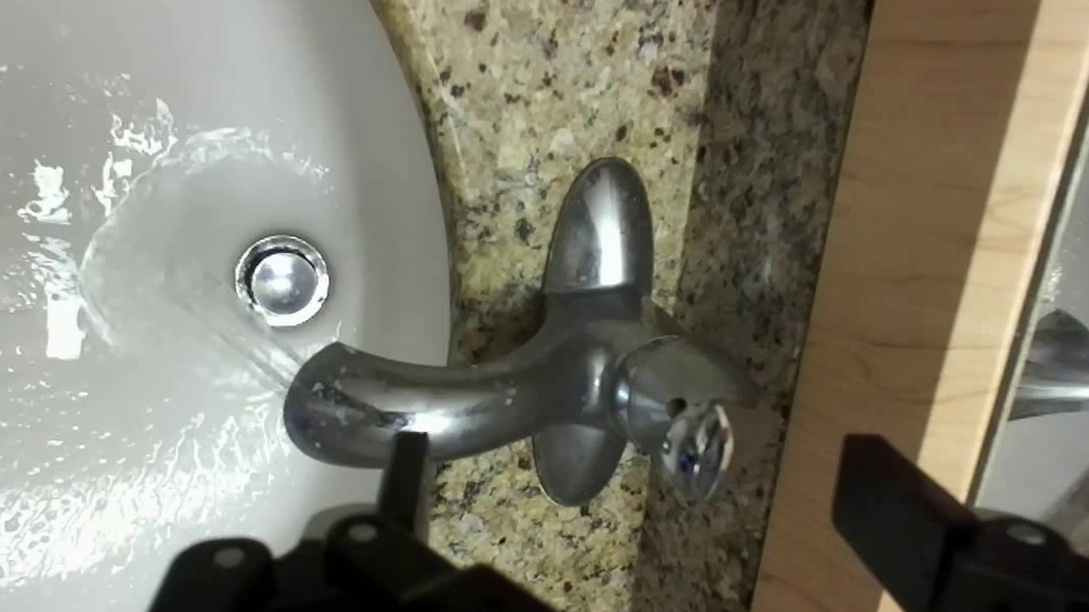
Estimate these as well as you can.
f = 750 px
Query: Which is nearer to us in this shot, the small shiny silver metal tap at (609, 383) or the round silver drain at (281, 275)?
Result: The small shiny silver metal tap.
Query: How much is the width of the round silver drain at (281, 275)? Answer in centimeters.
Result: About 5 cm.
